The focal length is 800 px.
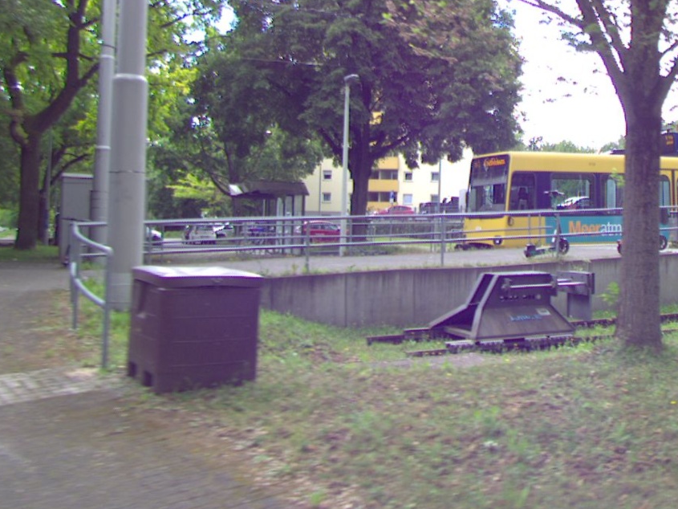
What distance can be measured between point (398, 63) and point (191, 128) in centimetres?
3447

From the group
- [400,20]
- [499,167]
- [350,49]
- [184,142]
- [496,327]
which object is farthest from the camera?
[184,142]

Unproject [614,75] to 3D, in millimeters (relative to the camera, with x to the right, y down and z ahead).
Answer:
(2294, -1434, 6343)

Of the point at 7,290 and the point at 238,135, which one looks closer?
the point at 7,290

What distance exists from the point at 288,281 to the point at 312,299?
47cm

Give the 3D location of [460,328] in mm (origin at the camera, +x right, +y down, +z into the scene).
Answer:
(1765, 1030, 11394)

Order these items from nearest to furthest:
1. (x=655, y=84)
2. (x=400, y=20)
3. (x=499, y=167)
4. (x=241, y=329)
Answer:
(x=655, y=84), (x=400, y=20), (x=241, y=329), (x=499, y=167)

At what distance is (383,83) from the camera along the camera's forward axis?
2803cm

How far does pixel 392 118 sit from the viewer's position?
2809 centimetres

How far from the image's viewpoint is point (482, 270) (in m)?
13.7

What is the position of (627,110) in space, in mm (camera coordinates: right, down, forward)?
(2401, -1145, 6338)

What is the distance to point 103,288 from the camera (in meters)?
6.60

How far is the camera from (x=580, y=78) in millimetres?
7210

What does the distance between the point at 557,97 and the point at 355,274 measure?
20.4 ft

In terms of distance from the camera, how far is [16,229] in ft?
95.8

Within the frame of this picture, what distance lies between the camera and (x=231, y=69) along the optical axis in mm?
30667

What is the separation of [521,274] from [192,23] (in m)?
25.4

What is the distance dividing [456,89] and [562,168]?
22.9 ft

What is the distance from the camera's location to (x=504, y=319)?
10953 mm

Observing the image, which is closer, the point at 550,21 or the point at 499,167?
the point at 550,21

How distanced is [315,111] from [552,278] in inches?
654

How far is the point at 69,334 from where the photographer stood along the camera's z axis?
7.79 metres

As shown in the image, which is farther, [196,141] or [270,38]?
[196,141]
